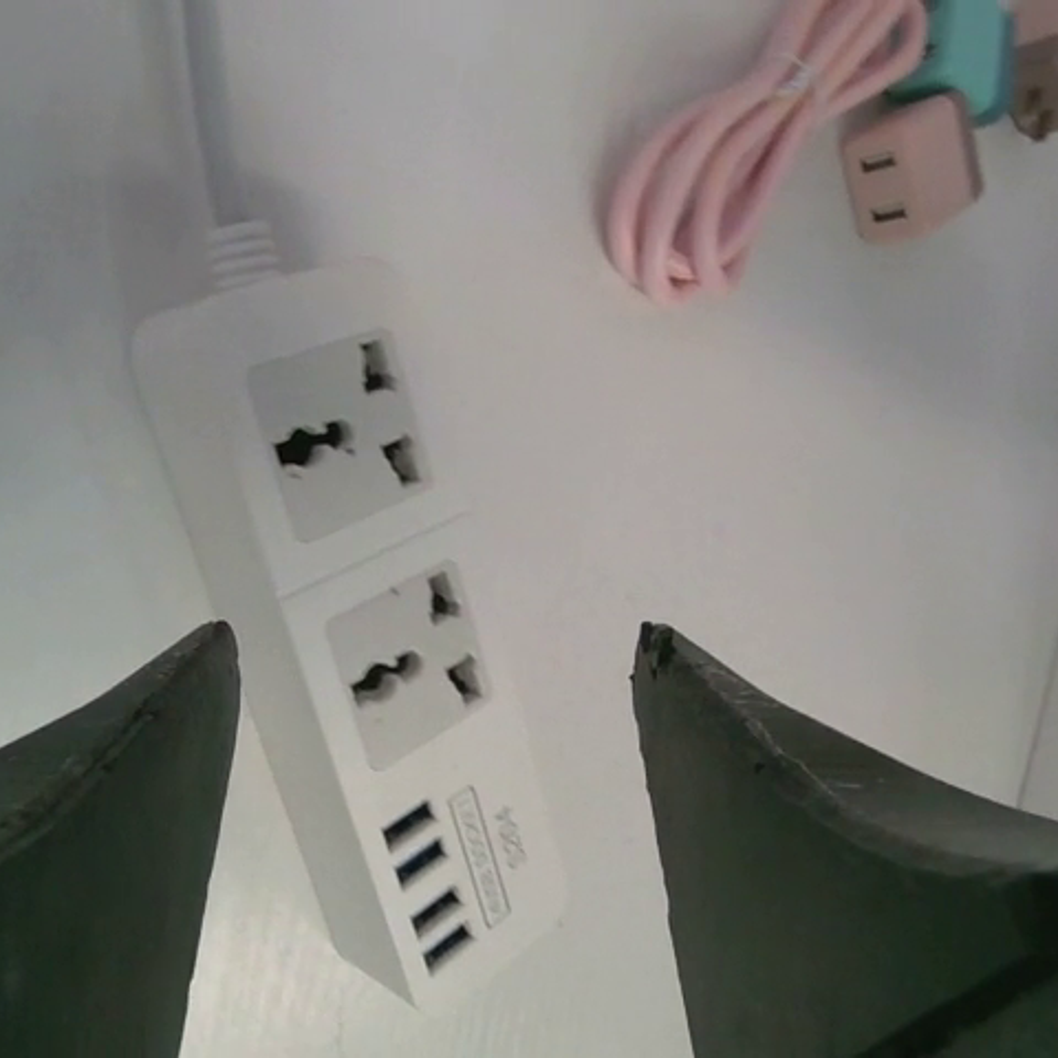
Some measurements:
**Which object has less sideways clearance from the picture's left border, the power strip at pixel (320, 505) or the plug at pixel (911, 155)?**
The power strip.

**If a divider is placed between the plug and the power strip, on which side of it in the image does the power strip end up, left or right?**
Left.

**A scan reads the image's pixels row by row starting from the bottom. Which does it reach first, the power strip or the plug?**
The power strip.

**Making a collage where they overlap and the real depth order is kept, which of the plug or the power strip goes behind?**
The plug.

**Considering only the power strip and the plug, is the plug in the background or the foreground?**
The background.

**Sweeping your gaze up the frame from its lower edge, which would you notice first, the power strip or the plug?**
The power strip.

